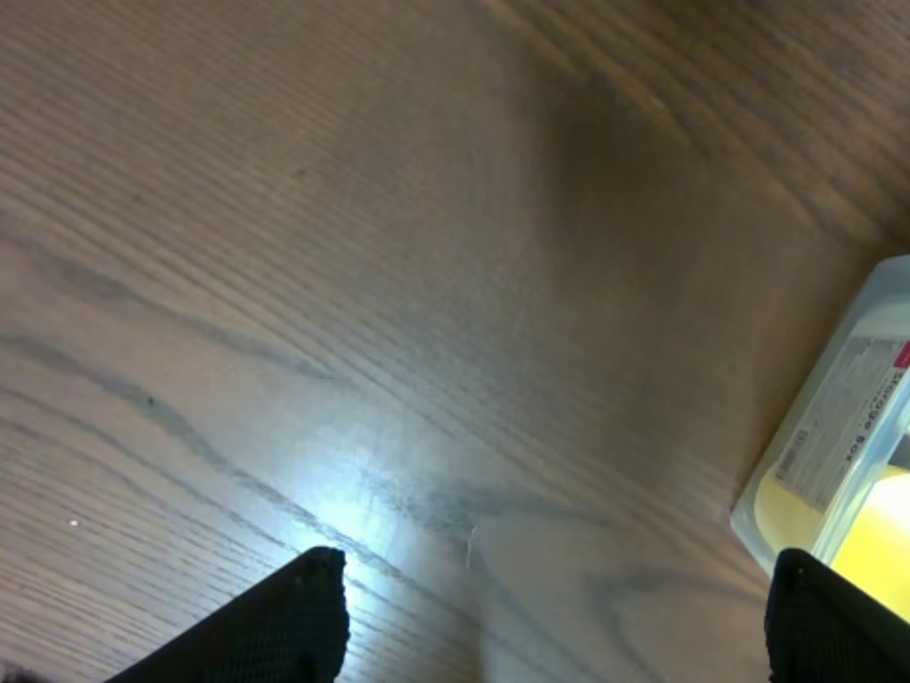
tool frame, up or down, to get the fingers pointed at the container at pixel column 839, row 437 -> down
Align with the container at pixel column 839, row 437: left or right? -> right
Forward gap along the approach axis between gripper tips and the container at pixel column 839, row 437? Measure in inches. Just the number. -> 6
